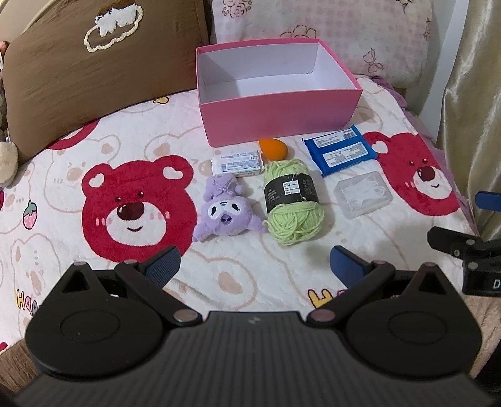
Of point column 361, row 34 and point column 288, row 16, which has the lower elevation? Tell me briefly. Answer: Point column 361, row 34 is lower.
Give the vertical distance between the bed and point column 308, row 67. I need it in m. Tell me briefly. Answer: Its height is 0.019 m.
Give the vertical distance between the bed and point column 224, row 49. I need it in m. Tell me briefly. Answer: It's 0.089 m up.
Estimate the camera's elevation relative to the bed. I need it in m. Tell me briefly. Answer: The camera is at 0.330 m.
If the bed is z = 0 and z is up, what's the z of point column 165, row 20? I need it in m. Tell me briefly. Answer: Its height is 0.181 m.
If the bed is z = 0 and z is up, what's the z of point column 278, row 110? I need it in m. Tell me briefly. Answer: It's 0.065 m up.
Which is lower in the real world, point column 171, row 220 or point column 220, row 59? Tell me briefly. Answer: It's point column 171, row 220.
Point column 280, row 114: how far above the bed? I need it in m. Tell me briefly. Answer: Its height is 0.056 m.
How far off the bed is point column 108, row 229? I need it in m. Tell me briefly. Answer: Its height is 0.000 m.
